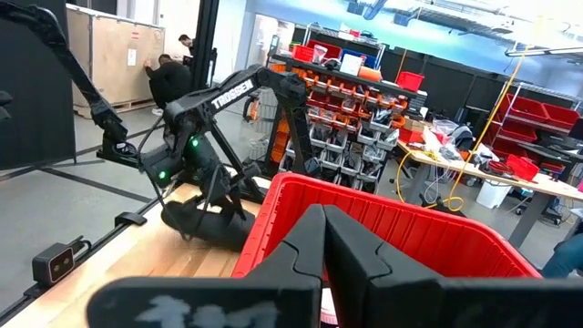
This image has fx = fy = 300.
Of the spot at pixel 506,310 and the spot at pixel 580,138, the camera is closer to the spot at pixel 506,310.
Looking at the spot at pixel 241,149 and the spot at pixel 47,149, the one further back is the spot at pixel 241,149.
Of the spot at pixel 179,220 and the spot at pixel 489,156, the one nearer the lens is the spot at pixel 179,220.
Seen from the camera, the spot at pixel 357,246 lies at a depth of 0.2ft.
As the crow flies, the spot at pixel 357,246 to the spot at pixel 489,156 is 9.7ft.
